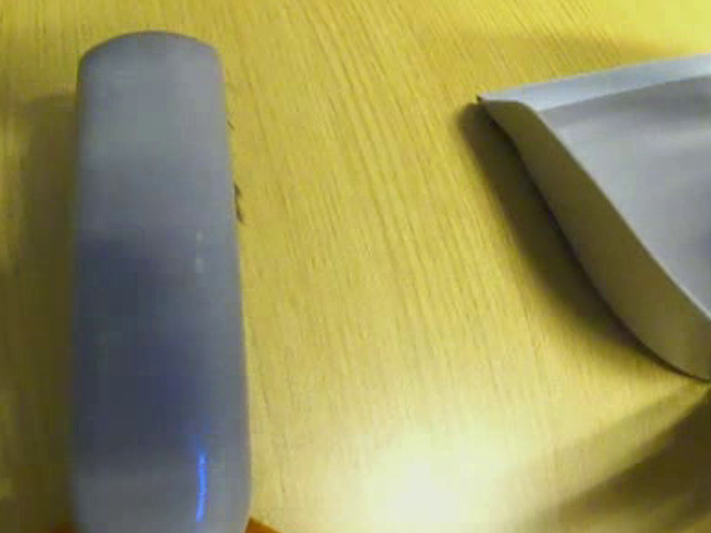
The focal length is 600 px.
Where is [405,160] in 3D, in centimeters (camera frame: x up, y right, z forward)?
(3.9, 1.8, 19.4)

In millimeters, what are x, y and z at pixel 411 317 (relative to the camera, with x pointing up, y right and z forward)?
(-17, 17, 177)

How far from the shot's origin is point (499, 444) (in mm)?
176

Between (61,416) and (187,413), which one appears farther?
(61,416)

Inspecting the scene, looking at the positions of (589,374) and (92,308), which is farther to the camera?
(589,374)

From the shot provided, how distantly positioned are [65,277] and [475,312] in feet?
0.410

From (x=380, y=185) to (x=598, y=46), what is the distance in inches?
6.30

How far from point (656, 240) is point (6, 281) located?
0.773 ft

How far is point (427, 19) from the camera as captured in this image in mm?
222

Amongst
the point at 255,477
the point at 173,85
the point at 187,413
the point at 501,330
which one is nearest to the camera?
the point at 187,413

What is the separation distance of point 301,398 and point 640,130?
198 mm

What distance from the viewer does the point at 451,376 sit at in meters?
0.176

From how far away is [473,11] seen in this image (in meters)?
0.233

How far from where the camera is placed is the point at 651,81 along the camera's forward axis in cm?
24.7

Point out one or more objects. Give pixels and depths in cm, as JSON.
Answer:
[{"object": "small grey broom", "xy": [154, 317], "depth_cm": 10.4}]

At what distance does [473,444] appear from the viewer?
17.3cm

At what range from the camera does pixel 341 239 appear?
0.580 feet

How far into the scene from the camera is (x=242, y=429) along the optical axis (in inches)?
4.26
